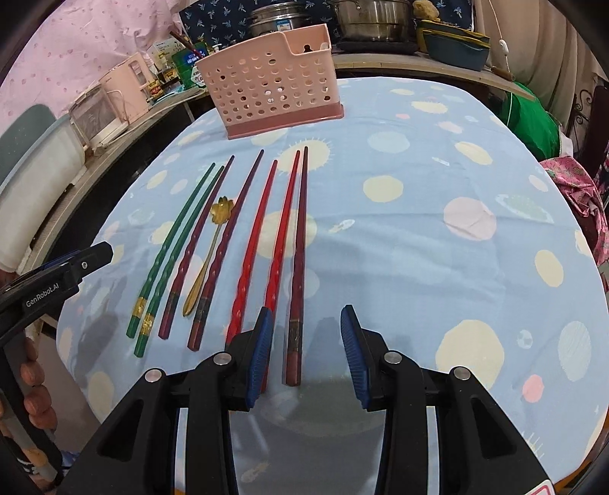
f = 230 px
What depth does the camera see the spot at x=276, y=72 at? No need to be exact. 238 millimeters
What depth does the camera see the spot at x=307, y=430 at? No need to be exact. 102 millimeters
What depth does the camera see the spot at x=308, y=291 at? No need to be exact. 153 millimeters
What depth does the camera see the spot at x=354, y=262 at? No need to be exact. 157 millimeters
